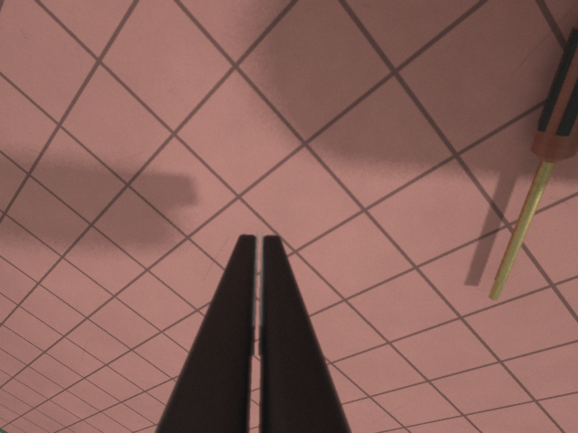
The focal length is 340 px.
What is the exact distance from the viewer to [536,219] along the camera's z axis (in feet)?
0.457

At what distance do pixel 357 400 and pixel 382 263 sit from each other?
0.115m

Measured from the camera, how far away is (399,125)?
12.5 cm

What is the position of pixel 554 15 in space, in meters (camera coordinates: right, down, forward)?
(0.074, -0.056, 0.104)

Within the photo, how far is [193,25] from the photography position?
0.113 m

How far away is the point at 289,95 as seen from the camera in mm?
123

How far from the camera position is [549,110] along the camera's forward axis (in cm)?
11.0

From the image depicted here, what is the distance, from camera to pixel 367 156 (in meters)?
0.132

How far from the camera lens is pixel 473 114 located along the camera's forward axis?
12.1 centimetres

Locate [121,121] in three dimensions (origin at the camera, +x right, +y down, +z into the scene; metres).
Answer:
(-0.070, -0.040, 0.134)

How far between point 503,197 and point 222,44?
0.381ft

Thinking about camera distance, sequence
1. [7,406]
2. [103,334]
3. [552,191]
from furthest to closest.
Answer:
[7,406]
[103,334]
[552,191]

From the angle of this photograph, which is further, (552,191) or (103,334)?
(103,334)

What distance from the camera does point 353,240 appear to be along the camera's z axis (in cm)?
15.4

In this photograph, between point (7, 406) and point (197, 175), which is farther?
point (7, 406)

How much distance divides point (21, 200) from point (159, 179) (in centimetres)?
8.5

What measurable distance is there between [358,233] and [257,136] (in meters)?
0.060
